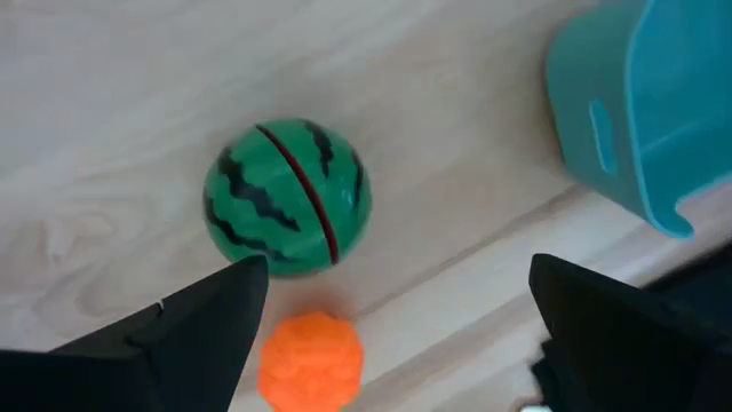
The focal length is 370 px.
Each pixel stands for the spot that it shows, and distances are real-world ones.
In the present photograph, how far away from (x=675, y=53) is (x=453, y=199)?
136 millimetres

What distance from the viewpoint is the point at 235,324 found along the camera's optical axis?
86 mm

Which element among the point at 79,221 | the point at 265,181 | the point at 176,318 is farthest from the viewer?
the point at 79,221

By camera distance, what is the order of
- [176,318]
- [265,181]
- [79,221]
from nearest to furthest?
1. [176,318]
2. [265,181]
3. [79,221]

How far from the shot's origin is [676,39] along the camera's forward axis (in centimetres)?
18.5

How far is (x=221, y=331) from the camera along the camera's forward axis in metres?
0.08

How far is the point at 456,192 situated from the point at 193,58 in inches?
5.23

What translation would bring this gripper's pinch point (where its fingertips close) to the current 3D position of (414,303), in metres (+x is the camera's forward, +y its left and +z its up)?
(0.096, -0.015, -0.033)

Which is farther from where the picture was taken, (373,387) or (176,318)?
(373,387)

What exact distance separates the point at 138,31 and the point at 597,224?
0.808 ft

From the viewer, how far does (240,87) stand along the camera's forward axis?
15.3 centimetres

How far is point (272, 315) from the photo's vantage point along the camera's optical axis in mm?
190

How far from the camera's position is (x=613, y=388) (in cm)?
7.7

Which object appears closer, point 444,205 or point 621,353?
point 621,353

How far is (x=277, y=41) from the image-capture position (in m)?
0.15

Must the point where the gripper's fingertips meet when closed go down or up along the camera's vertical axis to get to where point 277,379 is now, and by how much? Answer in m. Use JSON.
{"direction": "down", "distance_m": 0.055}

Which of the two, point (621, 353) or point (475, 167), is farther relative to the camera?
point (475, 167)

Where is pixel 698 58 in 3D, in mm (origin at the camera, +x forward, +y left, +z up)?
(190, -171, 78)

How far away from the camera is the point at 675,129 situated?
0.20m

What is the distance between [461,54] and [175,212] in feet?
0.48

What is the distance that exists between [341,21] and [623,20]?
103 millimetres

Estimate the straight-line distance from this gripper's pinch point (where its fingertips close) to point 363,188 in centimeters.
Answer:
3.7

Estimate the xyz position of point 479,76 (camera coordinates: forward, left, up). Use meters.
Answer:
(0.173, -0.052, 0.063)

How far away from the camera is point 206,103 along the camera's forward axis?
152 millimetres

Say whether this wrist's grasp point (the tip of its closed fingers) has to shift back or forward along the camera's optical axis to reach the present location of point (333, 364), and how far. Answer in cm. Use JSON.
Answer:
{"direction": "forward", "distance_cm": 5.6}

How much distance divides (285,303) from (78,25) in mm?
143

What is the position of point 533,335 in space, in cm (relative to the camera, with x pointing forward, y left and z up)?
(23.2, -10.4, -8.0)
